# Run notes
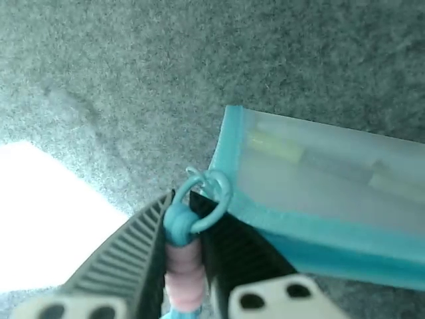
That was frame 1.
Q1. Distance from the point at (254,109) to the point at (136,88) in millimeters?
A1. approx. 82 mm

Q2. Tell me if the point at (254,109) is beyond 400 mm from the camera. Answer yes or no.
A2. no

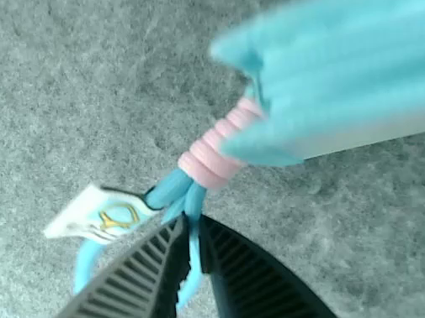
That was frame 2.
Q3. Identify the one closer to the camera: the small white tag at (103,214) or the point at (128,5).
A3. the small white tag at (103,214)

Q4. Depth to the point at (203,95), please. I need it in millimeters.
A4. approx. 180 mm

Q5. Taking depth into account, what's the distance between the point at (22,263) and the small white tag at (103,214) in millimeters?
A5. approx. 125 mm

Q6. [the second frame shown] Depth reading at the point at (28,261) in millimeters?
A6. approx. 226 mm

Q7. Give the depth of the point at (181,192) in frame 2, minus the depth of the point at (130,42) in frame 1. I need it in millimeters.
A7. -70 mm

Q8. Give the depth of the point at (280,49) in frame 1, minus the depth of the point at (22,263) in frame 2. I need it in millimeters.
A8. -36 mm

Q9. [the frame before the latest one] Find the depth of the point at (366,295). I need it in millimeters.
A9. approx. 225 mm

